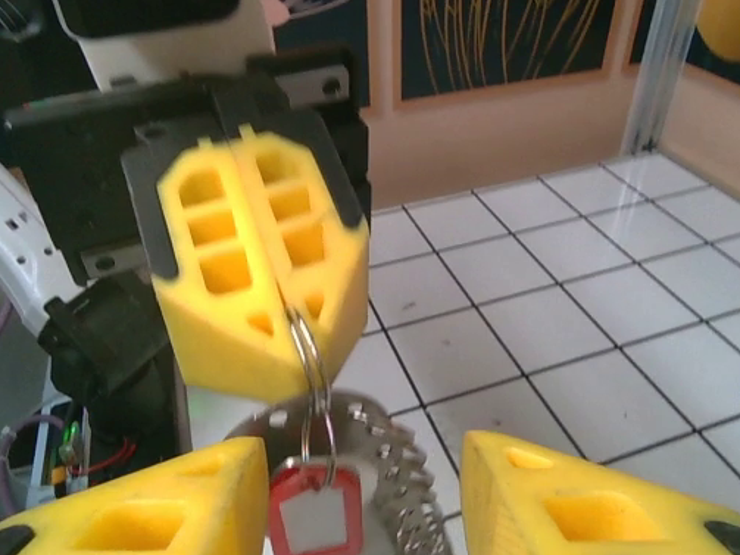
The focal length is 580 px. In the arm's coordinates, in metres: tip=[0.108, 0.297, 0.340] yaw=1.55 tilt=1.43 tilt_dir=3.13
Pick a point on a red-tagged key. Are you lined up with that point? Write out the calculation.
Red-tagged key: at (314, 517)
Spot straight below the gripper: below the image
Offset right in the image ≈ -0.011 m
Offset up in the image ≈ 0.010 m
Image right, in the arm's axes = (cos(yaw), sin(yaw)) = (cos(1.55), sin(1.55)) = (0.021, 1.000)
Image up, in the arm's axes = (-sin(yaw), cos(yaw)) = (-1.000, 0.021)
Move = offset right × image right + offset up × image up = -0.011 × (0.021, 1.000) + 0.010 × (-1.000, 0.021) = (-0.010, -0.011) m
New position = tip + move = (0.108, 0.297) + (-0.010, -0.011) = (0.098, 0.286) m
Distance to move = √((-0.010)² + (-0.011)²) = 0.015 m
Lined up (within 0.02 m)? 0.015 < 0.02, so yes
